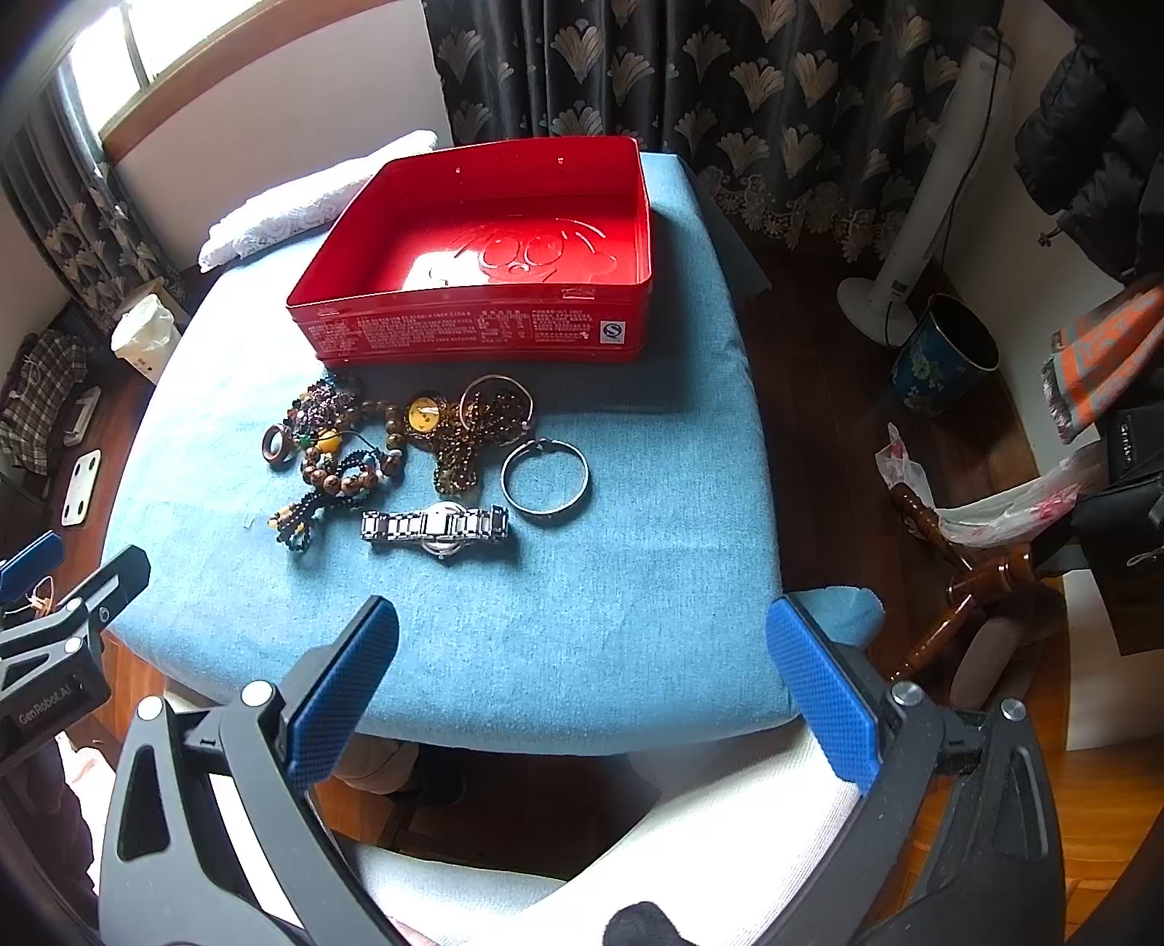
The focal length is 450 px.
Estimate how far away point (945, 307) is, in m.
0.726
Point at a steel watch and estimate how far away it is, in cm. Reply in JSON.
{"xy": [435, 525], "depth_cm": 23.1}
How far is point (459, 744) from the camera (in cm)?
20.0
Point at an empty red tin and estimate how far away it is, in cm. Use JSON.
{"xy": [503, 218], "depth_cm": 36.8}
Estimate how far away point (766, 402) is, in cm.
89.7
